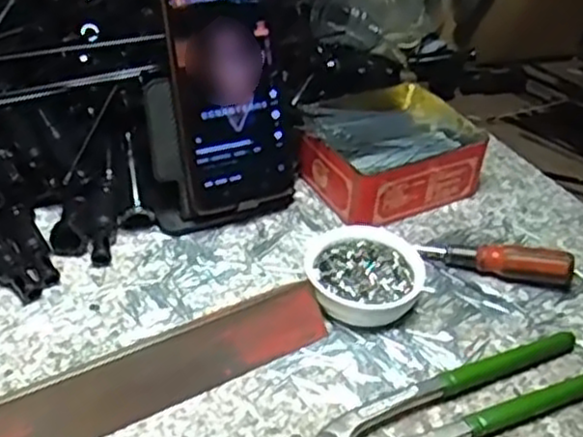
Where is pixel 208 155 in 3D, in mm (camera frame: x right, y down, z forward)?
(-56, -43, 511)

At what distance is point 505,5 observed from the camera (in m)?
0.769

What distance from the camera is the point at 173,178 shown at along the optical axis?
509 mm

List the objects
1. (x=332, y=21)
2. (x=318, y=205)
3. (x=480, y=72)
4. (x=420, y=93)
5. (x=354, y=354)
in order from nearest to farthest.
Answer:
(x=354, y=354) → (x=318, y=205) → (x=420, y=93) → (x=332, y=21) → (x=480, y=72)

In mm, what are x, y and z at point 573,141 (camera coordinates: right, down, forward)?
(263, -72, 710)

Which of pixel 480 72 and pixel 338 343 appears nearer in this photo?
pixel 338 343

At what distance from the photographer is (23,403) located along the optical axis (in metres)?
0.373

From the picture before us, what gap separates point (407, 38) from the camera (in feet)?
2.632

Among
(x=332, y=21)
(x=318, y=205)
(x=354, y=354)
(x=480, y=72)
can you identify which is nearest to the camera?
(x=354, y=354)

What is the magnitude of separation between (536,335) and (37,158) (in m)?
0.350

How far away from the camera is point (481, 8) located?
76.5 centimetres

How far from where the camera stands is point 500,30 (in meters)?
0.784

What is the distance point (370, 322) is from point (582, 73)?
427 millimetres

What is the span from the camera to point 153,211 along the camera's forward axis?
1.721ft

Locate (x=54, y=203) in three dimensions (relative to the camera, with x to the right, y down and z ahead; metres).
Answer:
(-0.168, -0.011, 0.537)

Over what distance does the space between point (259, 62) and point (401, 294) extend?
18.1 centimetres

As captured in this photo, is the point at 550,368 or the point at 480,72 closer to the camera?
the point at 550,368

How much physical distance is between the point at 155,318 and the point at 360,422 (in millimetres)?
143

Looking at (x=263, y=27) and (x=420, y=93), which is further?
(x=420, y=93)

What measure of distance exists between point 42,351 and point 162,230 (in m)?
0.124

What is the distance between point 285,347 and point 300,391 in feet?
0.098

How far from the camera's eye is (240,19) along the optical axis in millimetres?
496

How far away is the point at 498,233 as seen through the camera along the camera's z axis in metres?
0.556
